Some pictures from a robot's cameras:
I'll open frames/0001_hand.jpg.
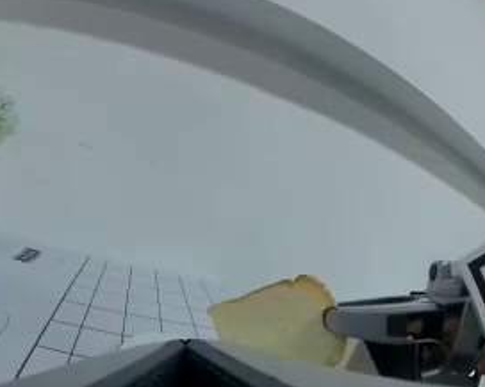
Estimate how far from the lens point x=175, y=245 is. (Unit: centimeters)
71.2 centimetres

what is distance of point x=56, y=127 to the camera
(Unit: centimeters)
57.2 centimetres

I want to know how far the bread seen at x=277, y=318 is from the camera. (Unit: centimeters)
25.9 centimetres

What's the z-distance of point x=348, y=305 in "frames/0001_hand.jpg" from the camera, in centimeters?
24.0 centimetres

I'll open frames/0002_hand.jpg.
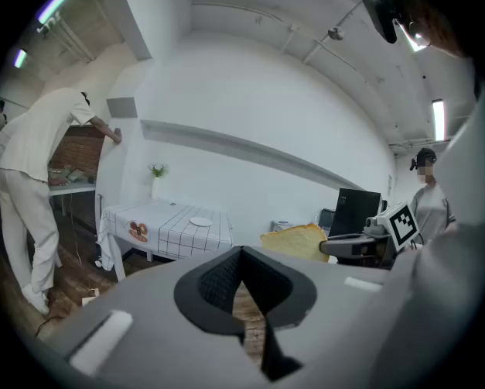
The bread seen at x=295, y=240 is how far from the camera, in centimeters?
21.4 centimetres

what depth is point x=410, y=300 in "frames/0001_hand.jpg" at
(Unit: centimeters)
24.1 centimetres

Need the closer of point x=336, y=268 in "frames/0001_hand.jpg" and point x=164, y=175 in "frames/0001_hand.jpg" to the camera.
point x=164, y=175 in "frames/0001_hand.jpg"

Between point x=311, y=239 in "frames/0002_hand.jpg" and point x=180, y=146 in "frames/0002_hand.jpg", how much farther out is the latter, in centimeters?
83.7 centimetres

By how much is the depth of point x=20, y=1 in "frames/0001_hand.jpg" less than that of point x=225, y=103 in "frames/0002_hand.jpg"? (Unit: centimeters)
44.1 centimetres

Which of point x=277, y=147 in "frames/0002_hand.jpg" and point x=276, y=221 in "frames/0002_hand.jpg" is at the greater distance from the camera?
point x=276, y=221 in "frames/0002_hand.jpg"

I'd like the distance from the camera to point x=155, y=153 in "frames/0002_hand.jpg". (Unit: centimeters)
99.1 centimetres

